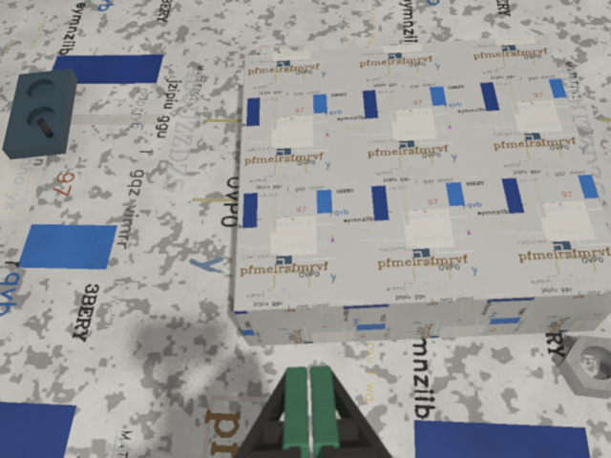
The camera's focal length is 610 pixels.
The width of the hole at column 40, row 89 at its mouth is 1 inch.
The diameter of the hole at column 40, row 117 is 1 inch.
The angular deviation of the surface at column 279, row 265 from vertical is 90°.
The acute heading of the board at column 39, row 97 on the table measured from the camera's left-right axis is 86°.
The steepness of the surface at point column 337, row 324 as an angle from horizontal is 90°.
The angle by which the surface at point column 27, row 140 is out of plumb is 89°.
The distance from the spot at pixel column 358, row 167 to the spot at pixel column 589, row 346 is 7 inches.
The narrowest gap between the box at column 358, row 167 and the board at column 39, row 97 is 6 inches.
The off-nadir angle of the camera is 31°.
